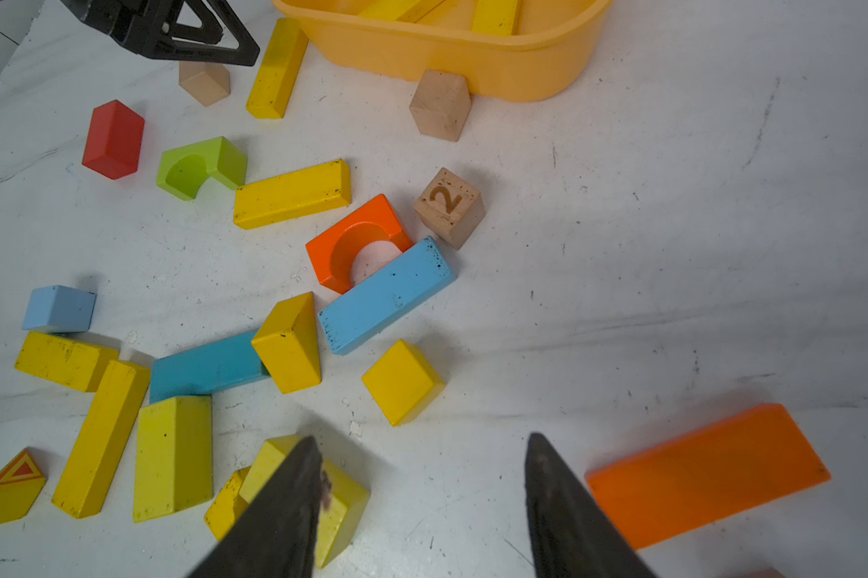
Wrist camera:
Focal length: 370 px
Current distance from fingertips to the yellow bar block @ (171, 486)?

Distance is 20.2 cm.

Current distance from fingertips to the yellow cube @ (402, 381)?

Distance is 10.3 cm.

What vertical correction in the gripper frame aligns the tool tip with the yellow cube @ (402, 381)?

The gripper should go 6.0 cm down.

